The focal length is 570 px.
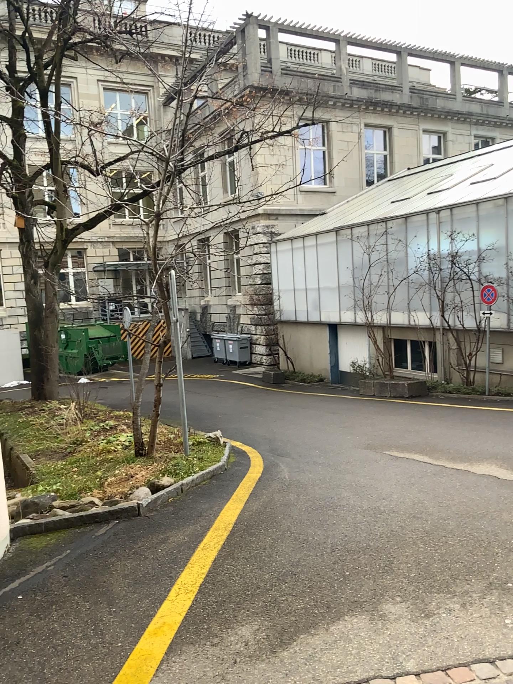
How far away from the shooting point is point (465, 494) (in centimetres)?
470

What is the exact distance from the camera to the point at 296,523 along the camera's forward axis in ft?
13.8

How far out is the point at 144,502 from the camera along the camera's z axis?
15.4ft

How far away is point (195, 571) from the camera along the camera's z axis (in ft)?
11.0

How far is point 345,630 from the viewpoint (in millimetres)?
2684

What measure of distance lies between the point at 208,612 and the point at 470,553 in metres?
1.70

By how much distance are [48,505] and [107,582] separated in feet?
4.82

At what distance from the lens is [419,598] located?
9.70 ft

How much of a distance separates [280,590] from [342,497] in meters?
1.77

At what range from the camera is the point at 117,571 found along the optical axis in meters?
3.42

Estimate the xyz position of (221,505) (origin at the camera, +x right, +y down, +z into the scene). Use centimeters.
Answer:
(-27, 139, 462)

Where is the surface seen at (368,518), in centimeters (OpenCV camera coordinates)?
(84, 137, 423)

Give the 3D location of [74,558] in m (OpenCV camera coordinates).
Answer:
(-1.16, 1.44, 3.64)

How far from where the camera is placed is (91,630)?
2779mm

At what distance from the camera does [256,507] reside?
4.65 metres
